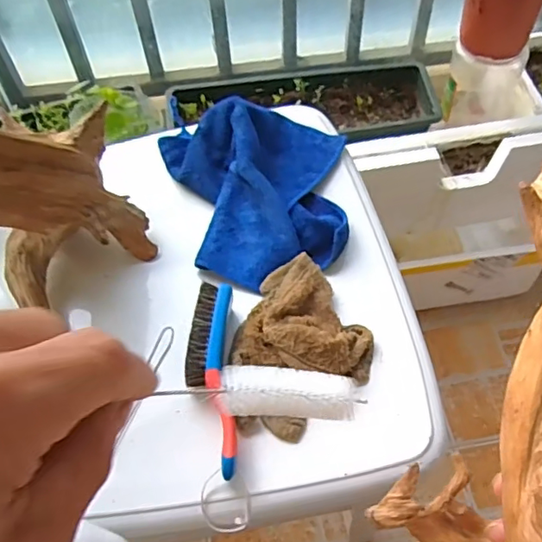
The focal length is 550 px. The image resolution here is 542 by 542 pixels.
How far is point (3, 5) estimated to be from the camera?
3.317 feet

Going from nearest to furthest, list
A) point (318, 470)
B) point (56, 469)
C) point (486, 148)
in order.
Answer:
point (56, 469)
point (318, 470)
point (486, 148)

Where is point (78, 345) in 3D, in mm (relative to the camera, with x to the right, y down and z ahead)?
(-52, 22, 152)

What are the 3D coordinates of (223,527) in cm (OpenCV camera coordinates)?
(-3.4, 18.6, 37.1)

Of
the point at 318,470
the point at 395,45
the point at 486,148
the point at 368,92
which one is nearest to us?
the point at 318,470

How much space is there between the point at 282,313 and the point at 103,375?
290 mm

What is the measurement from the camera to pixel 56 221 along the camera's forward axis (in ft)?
1.493

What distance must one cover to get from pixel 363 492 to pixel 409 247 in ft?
2.121

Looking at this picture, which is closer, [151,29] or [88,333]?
[88,333]

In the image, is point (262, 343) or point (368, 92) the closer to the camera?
point (262, 343)

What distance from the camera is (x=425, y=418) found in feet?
1.328

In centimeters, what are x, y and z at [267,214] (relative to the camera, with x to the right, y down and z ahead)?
(-0.2, -4.6, 50.9)

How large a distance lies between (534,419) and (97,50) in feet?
3.362

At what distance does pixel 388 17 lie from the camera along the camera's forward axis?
3.615ft

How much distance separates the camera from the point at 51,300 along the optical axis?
47.7cm

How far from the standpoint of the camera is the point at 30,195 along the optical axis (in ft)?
1.379

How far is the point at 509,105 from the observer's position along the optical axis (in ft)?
3.235

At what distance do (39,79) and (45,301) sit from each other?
751 millimetres

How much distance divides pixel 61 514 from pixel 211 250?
1.179ft

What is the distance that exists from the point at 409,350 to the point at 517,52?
691 mm

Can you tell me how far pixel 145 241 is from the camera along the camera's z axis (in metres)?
0.512

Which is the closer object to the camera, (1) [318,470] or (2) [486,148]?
(1) [318,470]

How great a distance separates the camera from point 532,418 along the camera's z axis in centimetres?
19.4
